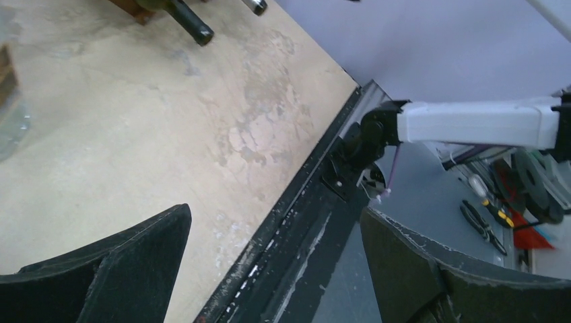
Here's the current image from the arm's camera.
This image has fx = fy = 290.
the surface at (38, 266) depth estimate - 3 inches
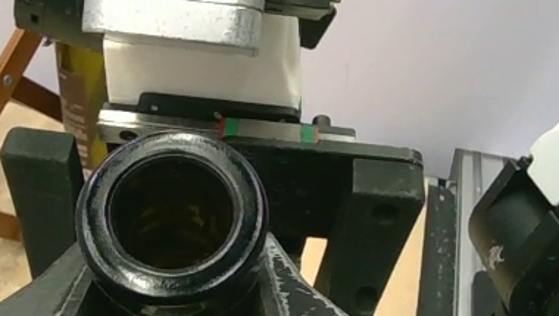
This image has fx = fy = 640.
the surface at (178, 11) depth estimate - 6 inches
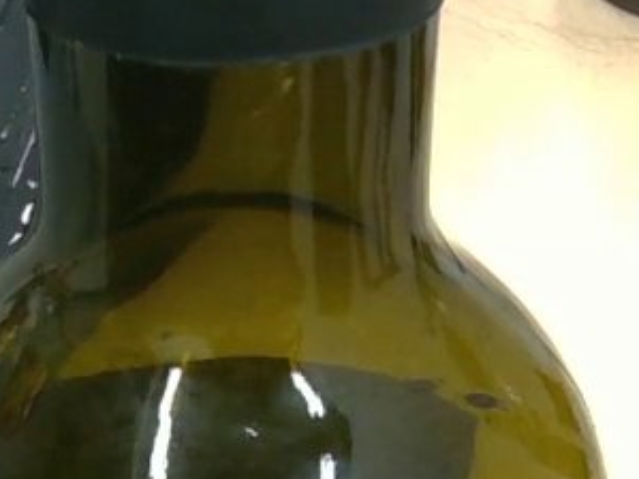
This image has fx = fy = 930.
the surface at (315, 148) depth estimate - 3 inches
